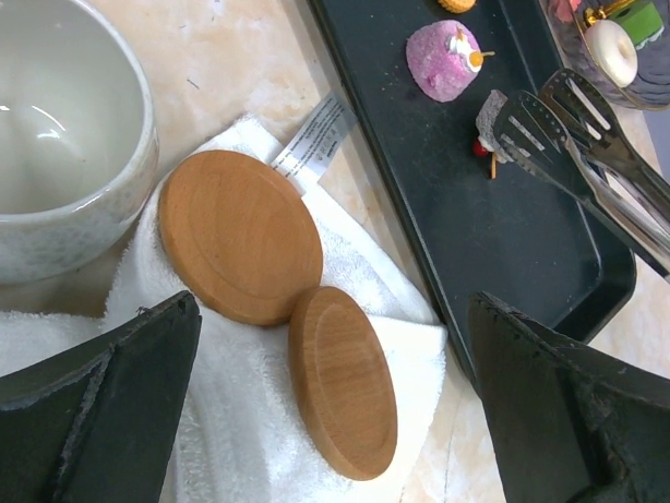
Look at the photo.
Suppose the image were accidentally flipped horizontally. Would the mug then show up to the right or left of the pink sweet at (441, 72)?
Answer:
Right
To slide the pink sweet toward the centre of the photo, which side of it should you push on, right or left?
Answer:
Right
Suppose you stand behind the camera facing the same way. Which shoulder, right or left, is the mug farther from?
Answer:
Right
Dragging both straight at the camera, does the pink sweet reach it before the mug?
Answer:
No
